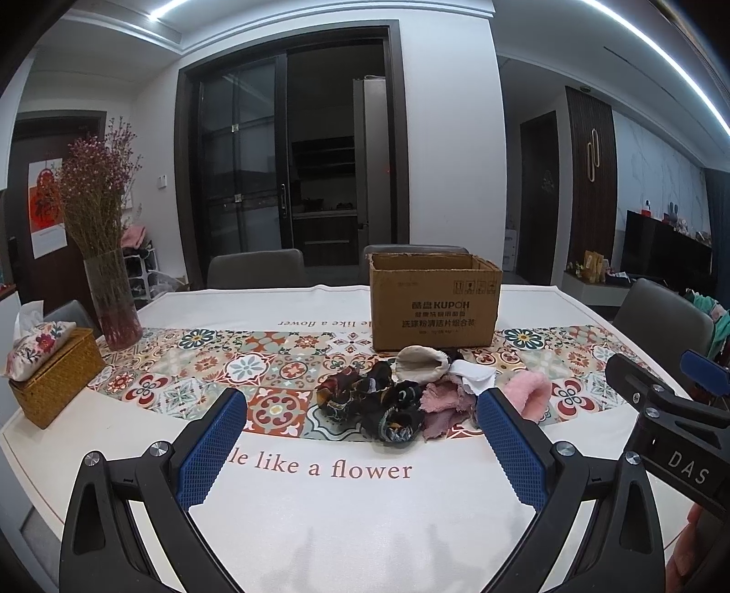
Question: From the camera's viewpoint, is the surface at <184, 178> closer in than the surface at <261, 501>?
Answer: No

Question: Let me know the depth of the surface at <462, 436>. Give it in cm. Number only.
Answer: 31.6

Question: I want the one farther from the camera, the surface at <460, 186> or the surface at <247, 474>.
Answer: surface at <460, 186>

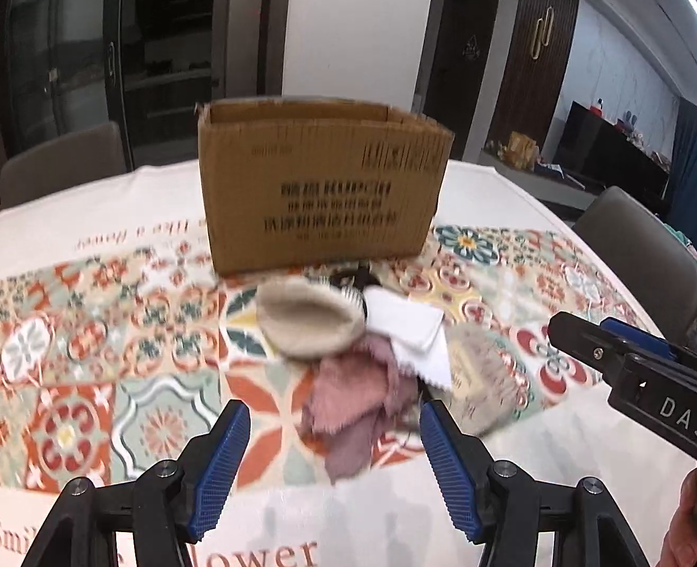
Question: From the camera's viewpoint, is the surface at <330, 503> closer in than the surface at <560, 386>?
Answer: Yes

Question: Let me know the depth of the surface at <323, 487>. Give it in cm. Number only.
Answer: 17.7

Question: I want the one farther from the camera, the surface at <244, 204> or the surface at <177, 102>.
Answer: surface at <177, 102>

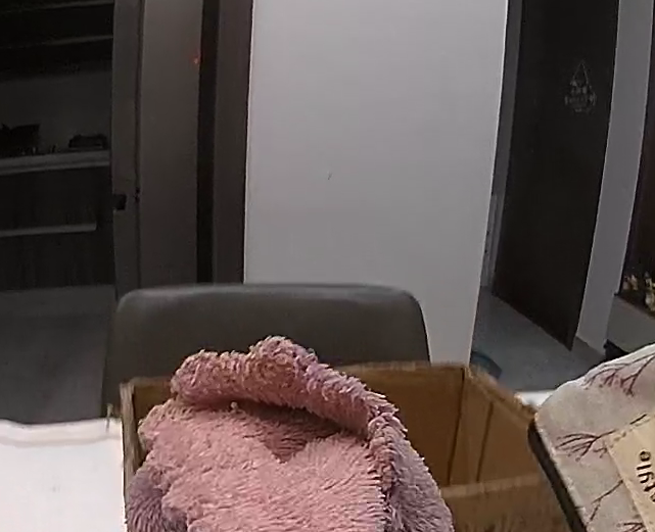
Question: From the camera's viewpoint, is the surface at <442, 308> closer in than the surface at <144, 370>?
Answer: No

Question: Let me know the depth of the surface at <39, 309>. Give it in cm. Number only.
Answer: 305.1

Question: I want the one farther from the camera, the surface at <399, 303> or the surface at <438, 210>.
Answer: surface at <438, 210>

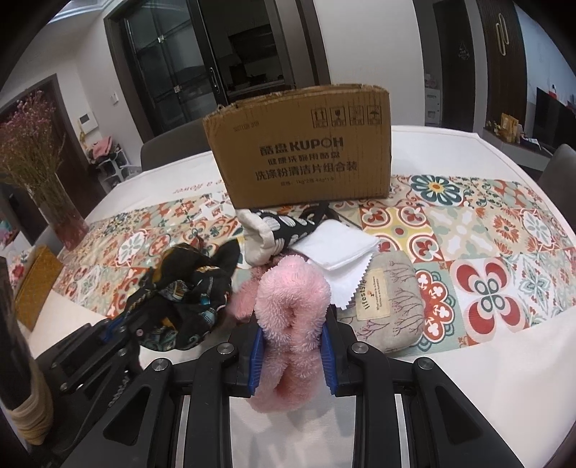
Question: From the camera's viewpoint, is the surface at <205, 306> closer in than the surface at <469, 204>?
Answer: Yes

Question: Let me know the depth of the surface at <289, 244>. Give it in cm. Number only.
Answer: 20.2

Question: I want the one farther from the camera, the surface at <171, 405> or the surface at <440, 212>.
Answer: surface at <440, 212>

